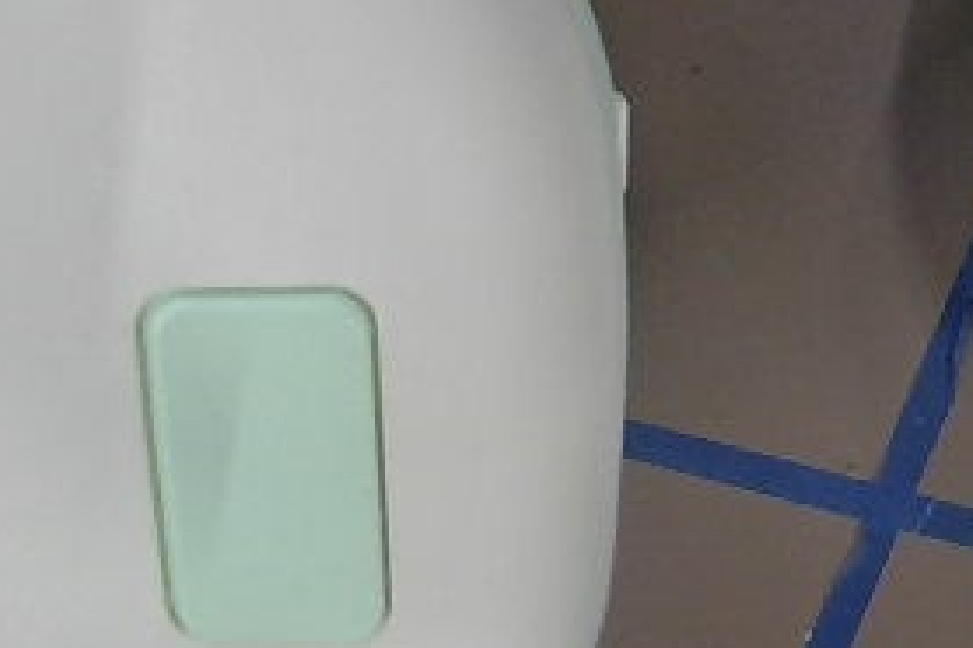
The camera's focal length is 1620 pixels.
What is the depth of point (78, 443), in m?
0.18
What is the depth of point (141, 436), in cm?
17.9
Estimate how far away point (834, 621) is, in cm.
38.6
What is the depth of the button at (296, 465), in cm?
17.8
